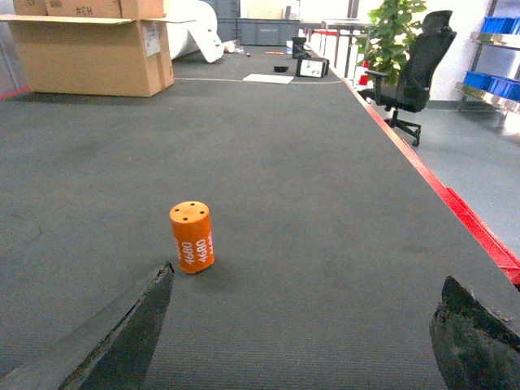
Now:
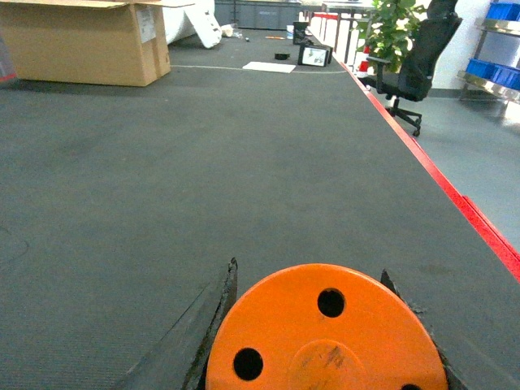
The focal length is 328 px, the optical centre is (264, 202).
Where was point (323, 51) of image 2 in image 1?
[320, 63]
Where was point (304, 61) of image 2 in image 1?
[302, 72]
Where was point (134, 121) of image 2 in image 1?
[139, 127]
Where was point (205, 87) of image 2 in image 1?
[206, 96]
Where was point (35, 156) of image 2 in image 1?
[47, 157]
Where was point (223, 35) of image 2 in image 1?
[225, 51]
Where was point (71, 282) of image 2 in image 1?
[80, 259]
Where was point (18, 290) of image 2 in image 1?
[32, 266]
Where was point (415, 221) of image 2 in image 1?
[400, 209]
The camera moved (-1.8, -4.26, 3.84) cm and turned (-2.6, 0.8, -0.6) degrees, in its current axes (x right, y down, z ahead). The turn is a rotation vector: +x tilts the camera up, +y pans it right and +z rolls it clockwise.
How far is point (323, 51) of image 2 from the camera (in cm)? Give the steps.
Same point in image 1: (320, 63)
Lens distortion: small
Corrected for the turn = (320, 63) rotated by (2.6, -0.8, 0.6) degrees = (318, 46)
Disparity in x = 318 − 323 = -5 px, too small to triangulate
Estimated depth ≈ 147.7 cm
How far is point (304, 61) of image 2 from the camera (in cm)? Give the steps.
Same point in image 1: (302, 72)
Lens distortion: small
Corrected for the turn = (302, 72) rotated by (2.6, -0.8, 0.6) degrees = (300, 55)
Disparity in y = 55 − 61 = -6 px, too small to triangulate
Estimated depth ≈ 151.1 cm
